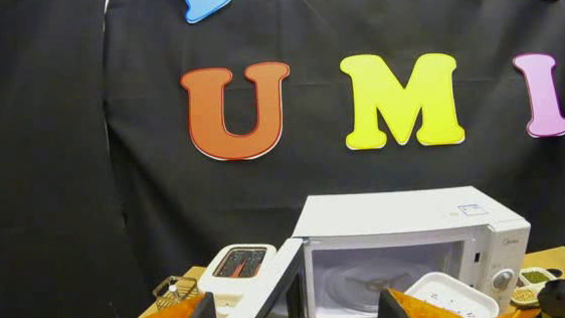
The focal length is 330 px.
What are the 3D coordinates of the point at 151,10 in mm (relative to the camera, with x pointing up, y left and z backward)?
(526, 420, -854)

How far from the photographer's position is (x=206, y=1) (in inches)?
33.44

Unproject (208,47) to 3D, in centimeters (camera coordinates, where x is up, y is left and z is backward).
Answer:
(36.1, 21.6, -85.9)

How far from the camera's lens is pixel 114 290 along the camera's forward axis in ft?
2.677

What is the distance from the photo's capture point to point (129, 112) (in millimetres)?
861

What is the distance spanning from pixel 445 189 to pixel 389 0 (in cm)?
62.4

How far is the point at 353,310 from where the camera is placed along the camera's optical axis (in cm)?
53.9

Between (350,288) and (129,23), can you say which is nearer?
(350,288)

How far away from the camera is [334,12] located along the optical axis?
2.693 ft

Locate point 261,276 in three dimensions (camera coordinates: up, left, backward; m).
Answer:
(-0.162, 0.027, -0.369)

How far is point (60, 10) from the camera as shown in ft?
2.203

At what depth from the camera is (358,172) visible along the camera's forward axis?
84.1cm

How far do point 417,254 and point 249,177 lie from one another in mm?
481

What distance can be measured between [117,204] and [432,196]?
2.785ft

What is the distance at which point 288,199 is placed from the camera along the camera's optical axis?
857 mm

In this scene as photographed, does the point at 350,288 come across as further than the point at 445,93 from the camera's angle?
No

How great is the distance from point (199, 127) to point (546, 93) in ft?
3.408

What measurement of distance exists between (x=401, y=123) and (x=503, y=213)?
0.428m

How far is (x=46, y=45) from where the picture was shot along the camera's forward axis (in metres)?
0.657

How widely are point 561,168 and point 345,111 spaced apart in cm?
72.2

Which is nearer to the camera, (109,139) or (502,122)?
(502,122)
